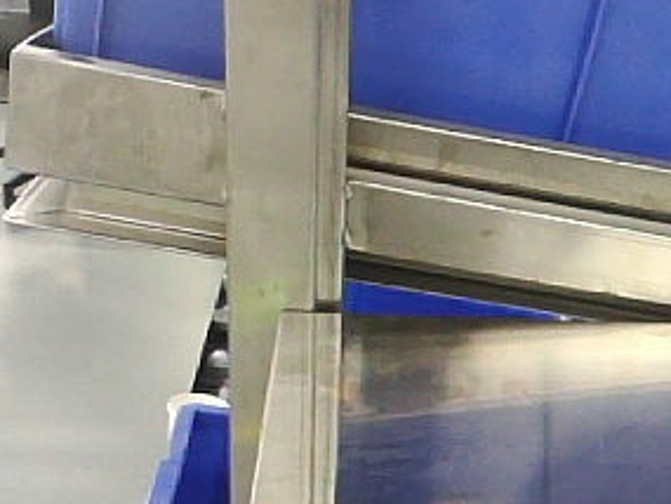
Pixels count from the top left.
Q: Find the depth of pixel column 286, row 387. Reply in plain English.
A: Depth: 55.0 cm.
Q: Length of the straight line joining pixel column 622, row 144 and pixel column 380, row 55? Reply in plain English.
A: My estimate is 16.2 cm.
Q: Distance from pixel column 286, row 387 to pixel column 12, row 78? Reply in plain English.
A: That's roughly 26.2 cm.
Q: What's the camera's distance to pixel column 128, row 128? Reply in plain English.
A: It's about 67.1 cm away.
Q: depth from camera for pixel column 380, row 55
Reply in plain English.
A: 71.0 cm, roughly.
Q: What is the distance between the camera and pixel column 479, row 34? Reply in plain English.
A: Close to 70.4 cm.
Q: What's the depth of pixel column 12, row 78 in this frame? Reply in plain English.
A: That's 67.7 cm.
